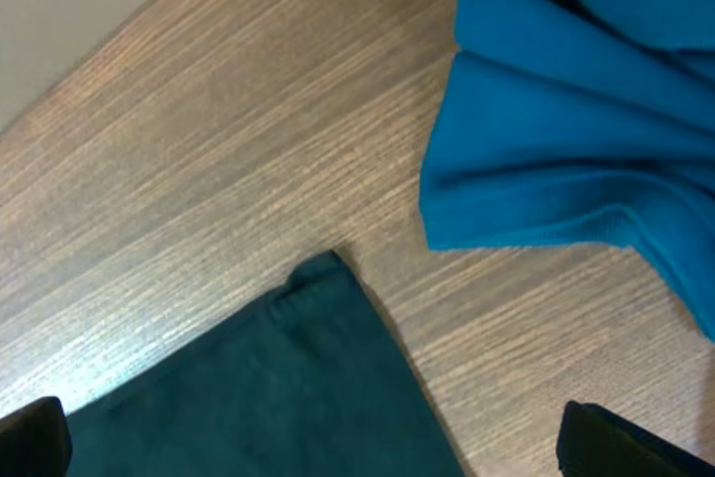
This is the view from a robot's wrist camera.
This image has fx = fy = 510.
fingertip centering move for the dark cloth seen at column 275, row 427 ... Left 3 centimeters / down 13 centimeters.
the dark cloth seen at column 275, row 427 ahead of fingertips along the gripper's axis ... 12 centimeters.
